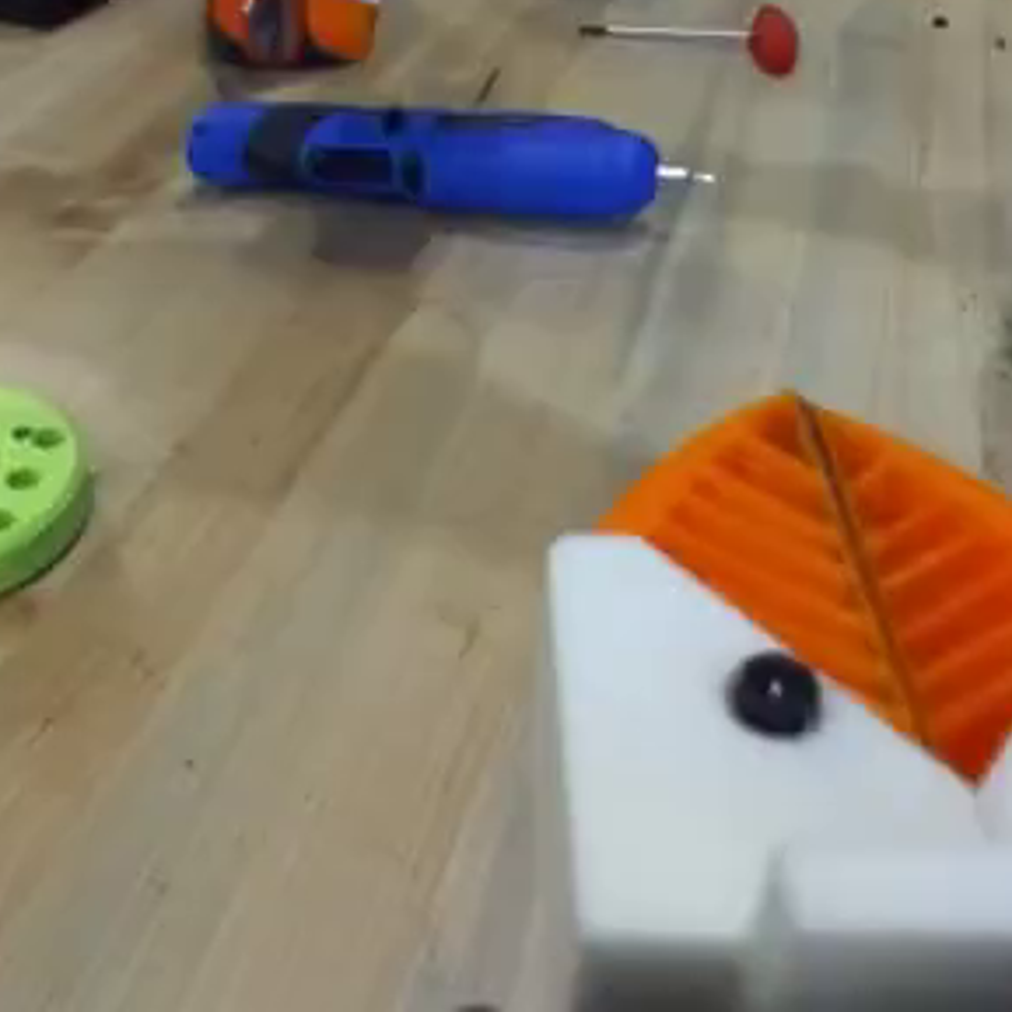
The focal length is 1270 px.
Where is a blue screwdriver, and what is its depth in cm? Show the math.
Pixel: (449, 159)
Endpoints: (187, 140), (700, 177)
Span in the image = √((700 − 187)² + (177 − 140)²) = 514 px
Real span ≈ 23.8 cm
Depth = focal length × real span ÷ span in the image = 1270 × 23.8 ÷ 514 = 58.8 cm
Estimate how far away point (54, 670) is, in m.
0.352
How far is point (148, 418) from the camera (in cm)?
44.3
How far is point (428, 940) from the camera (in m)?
0.296
